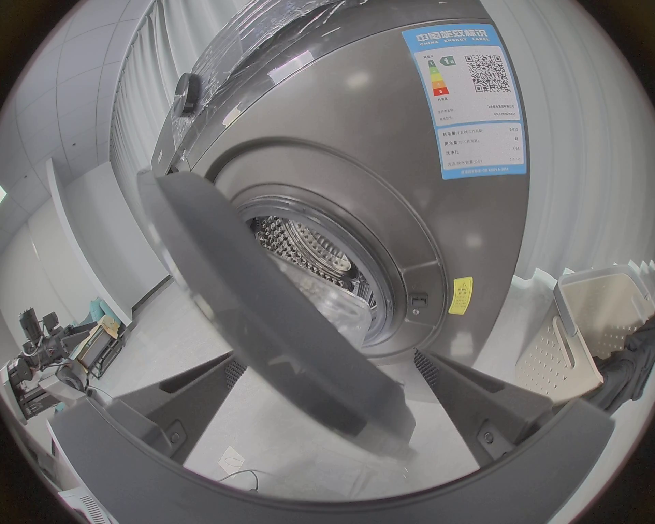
> Is the camera more than 40 millimetres away from point column 477, row 192? (yes/no)
yes
> Which is further off, point column 465, row 209 or point column 457, row 332?
point column 457, row 332
> Guess how far point column 384, row 121 is from the lens.
approximately 102 millimetres
> dist point column 329, row 148 to point column 465, row 209?
approximately 119 millimetres
> What's the z-distance of point column 314, row 159 from the camera?
approximately 143 millimetres
